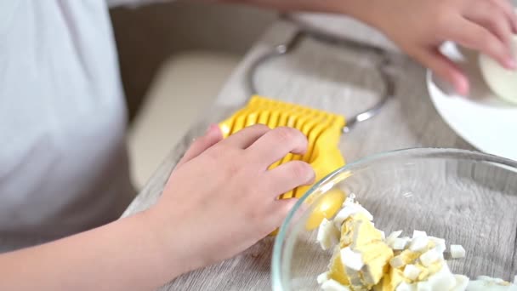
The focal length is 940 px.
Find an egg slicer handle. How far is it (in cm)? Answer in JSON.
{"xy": [339, 42], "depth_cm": 78.9}
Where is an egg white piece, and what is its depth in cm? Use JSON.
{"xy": [350, 213], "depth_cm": 57.3}
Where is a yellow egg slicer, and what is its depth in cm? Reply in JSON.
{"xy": [309, 125], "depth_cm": 65.1}
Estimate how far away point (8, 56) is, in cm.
69.0
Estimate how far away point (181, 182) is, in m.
0.597
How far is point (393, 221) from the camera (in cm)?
59.8
